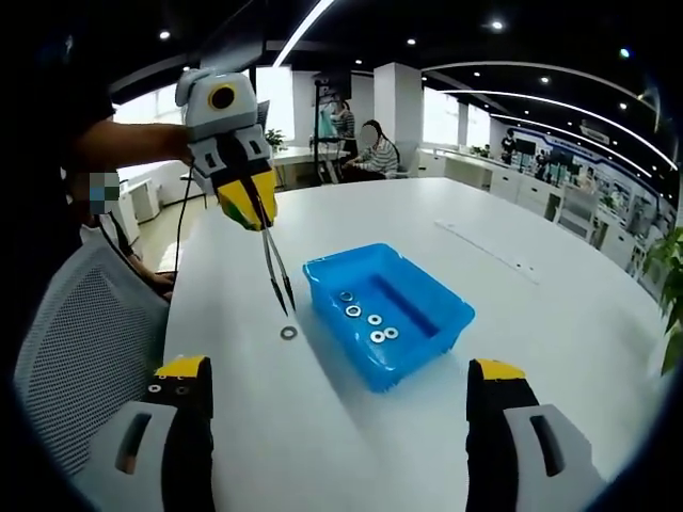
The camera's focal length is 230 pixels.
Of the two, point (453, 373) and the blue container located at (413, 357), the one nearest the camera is the blue container located at (413, 357).
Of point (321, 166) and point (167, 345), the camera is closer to point (167, 345).
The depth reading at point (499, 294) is 28.9 cm.
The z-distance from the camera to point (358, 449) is 13.3 cm.
